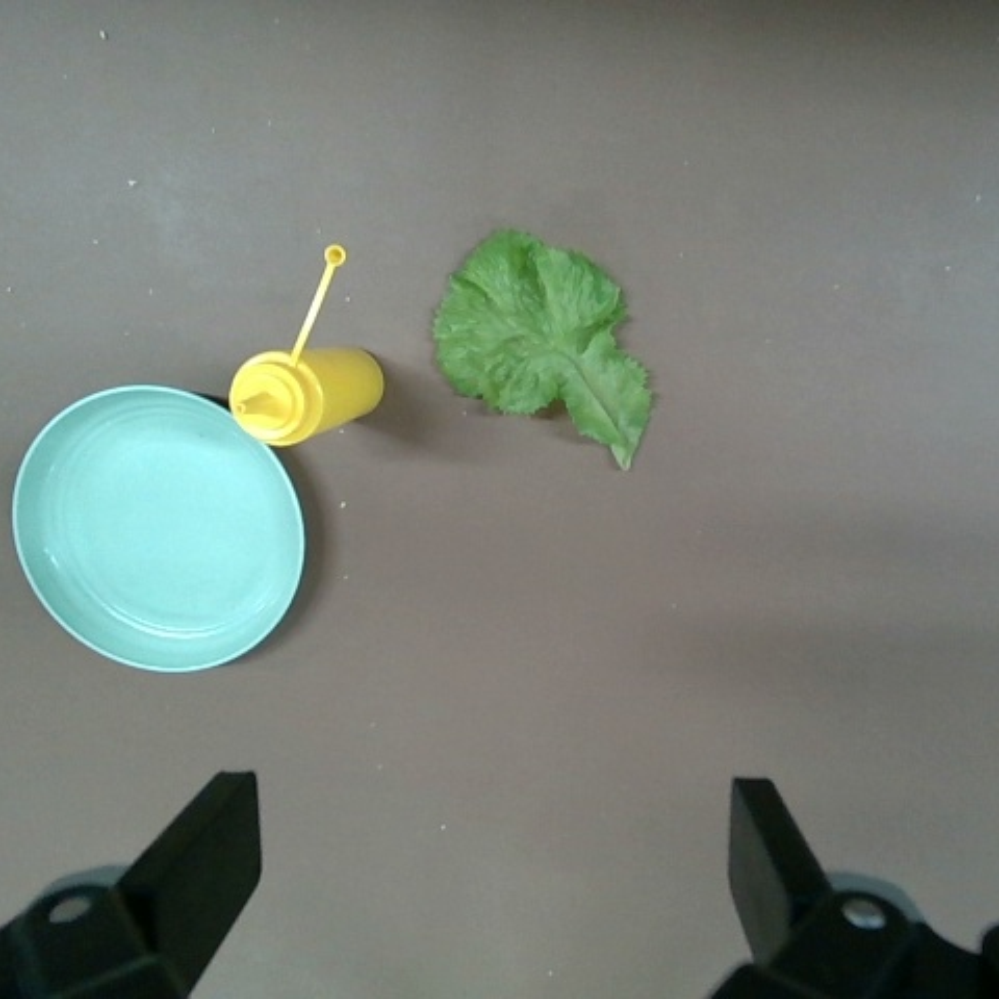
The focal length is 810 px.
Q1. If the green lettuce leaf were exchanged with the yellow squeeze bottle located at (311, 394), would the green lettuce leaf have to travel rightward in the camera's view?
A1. No

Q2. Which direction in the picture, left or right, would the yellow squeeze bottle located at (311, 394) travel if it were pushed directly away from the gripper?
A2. Left

